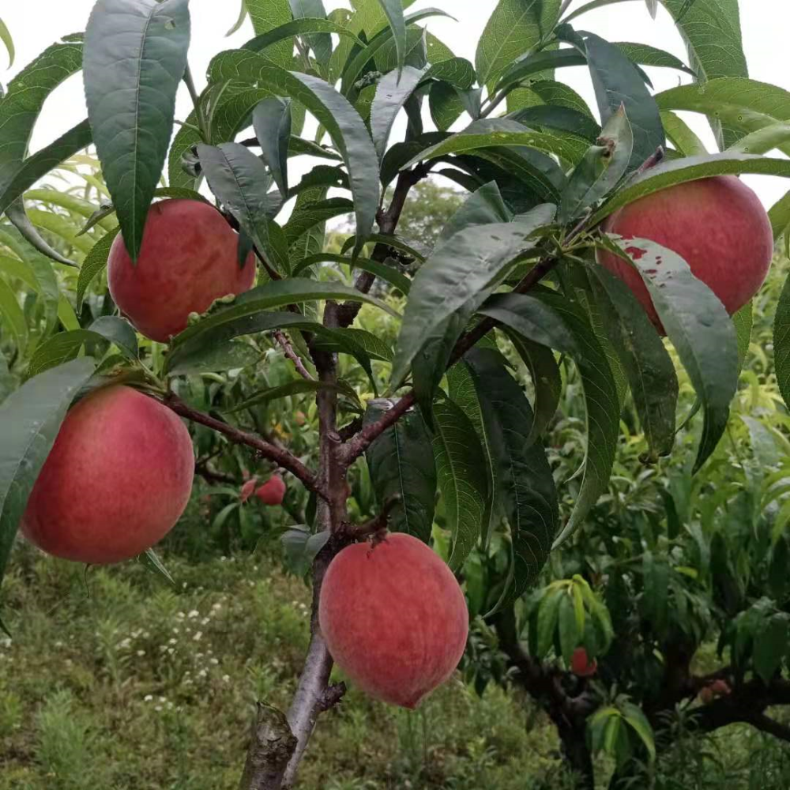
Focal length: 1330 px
How wide is the tree branch seen at column 385, row 228 where the fingers would close on it? (Unit: cm)
approximately 0.8cm
how far away is the tree branch seen at column 385, row 228 from the camera in this shot
(Unit: cm)
approximately 70.6cm
At what distance from the camera does the narrow green leaf seen at column 593, row 407 appear? (Unit: cm)
approximately 58.9cm
